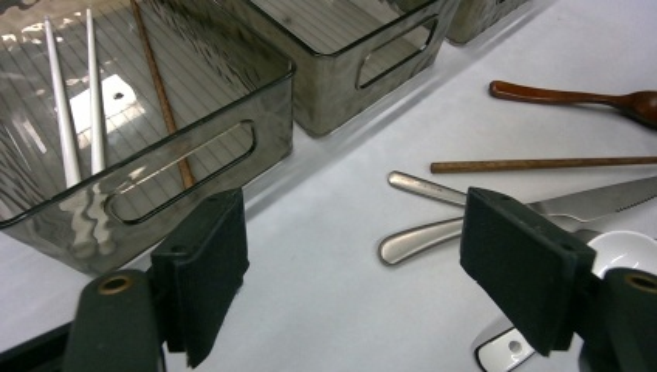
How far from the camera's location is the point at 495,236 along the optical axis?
0.086 metres

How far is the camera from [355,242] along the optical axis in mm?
217

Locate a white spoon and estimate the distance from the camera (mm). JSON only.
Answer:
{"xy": [628, 253], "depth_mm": 206}

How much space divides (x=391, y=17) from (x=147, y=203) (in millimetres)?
272

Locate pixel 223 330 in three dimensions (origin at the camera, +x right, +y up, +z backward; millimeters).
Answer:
(-57, -79, -184)

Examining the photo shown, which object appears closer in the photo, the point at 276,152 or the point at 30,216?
the point at 30,216

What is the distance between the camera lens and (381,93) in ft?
0.894

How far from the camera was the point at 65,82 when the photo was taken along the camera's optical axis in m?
0.263

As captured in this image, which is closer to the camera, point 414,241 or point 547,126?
point 414,241

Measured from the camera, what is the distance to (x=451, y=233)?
222 mm

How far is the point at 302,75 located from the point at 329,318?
0.485 ft

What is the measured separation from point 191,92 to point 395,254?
0.201 metres

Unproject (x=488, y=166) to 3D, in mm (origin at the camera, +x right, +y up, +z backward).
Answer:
(120, 15, -250)

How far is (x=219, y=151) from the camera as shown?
24.1cm

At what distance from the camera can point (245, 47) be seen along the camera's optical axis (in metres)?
0.217

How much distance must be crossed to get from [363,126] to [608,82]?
0.248 meters

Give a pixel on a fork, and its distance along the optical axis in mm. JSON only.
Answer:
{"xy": [422, 186], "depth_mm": 238}

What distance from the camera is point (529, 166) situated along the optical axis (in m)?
0.255

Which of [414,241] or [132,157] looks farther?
[414,241]
